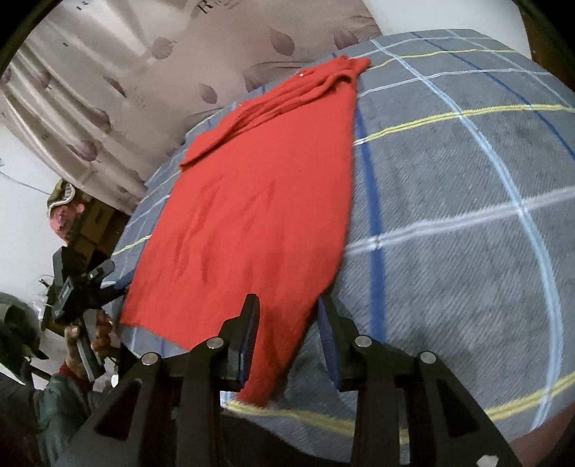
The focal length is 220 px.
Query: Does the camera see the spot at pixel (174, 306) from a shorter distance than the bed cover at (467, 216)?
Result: No.
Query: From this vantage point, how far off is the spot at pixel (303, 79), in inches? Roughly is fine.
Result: ~12 inches.
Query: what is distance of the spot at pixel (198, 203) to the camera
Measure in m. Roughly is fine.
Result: ~0.28 metres.
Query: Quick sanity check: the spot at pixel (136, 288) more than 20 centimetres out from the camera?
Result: Yes.
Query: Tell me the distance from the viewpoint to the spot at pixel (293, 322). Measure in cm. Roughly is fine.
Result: ~12 centimetres.
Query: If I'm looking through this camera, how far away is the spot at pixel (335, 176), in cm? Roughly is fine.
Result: ~17 centimetres.
